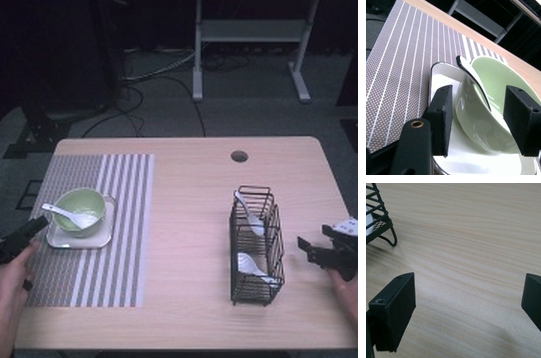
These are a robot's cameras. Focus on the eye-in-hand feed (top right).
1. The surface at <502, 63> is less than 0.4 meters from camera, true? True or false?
True.
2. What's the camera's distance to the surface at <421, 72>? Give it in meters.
0.221 meters.
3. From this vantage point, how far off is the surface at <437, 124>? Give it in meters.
0.074 meters.
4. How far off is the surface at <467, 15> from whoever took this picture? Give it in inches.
76.1 inches.
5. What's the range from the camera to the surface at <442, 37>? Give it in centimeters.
32.1 centimeters.
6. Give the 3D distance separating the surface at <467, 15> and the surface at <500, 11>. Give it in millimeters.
477 millimeters.
